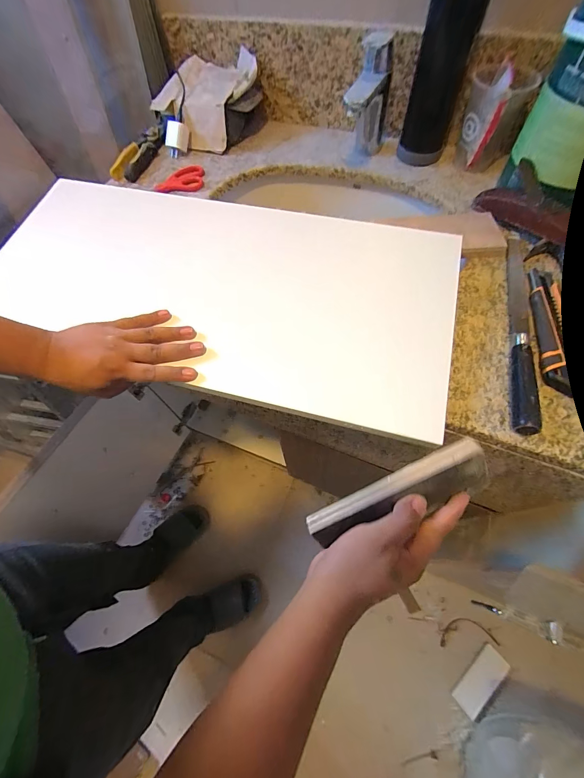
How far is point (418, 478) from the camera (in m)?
0.274
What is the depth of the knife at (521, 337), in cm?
39.2
